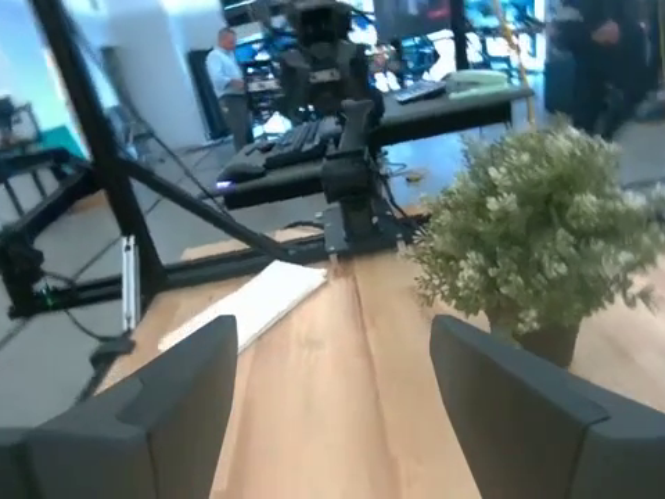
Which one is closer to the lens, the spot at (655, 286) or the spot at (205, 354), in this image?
spot at (205, 354)
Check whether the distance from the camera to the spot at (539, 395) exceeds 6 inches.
no
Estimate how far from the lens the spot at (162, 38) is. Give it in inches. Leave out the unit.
205.8
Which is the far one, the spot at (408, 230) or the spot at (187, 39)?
spot at (187, 39)
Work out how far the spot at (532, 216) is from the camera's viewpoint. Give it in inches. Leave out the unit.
13.3
